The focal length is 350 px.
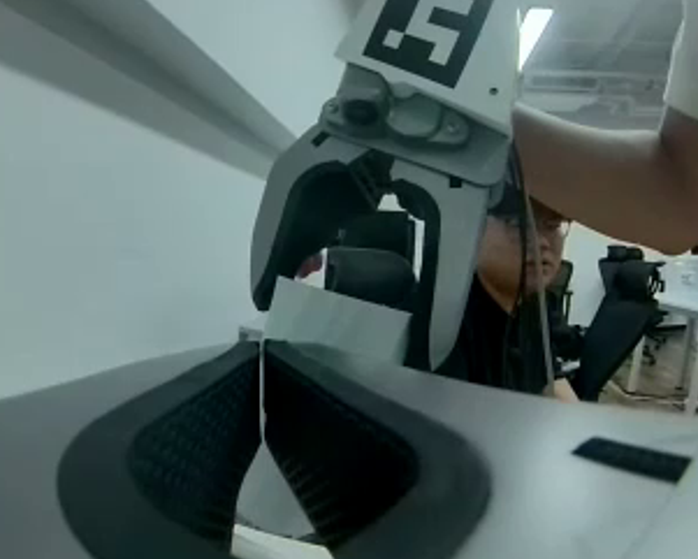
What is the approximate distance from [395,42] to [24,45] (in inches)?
24.17

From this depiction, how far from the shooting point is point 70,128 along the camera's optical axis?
462 millimetres

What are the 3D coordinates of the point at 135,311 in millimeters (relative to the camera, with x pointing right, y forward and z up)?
(-485, 741, -101)

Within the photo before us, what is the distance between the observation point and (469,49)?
0.14 metres

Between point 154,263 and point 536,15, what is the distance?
3183 mm

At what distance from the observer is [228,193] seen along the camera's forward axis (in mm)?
1099

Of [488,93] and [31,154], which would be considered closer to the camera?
[488,93]

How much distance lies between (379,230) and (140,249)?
1.08 meters

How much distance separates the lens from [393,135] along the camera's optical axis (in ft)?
0.60

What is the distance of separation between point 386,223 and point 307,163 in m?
1.42

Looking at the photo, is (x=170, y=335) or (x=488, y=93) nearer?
(x=488, y=93)

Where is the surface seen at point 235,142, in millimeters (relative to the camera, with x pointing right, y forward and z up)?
(-385, 1089, 460)

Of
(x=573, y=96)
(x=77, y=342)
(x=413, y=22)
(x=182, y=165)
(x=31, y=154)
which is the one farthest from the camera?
(x=573, y=96)

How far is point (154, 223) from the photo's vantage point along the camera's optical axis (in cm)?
75.4

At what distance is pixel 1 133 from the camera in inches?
13.22

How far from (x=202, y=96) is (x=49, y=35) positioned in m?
0.52

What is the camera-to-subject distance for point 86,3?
366mm

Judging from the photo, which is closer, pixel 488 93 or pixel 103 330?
pixel 488 93

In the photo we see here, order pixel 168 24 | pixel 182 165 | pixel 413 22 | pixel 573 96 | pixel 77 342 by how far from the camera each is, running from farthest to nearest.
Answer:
1. pixel 573 96
2. pixel 182 165
3. pixel 77 342
4. pixel 168 24
5. pixel 413 22

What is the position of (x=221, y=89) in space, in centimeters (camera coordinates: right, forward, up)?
(-33.4, 79.2, 50.0)

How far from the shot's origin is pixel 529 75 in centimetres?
367.6

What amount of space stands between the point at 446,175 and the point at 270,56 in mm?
1021

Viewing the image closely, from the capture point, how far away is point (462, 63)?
0.14m
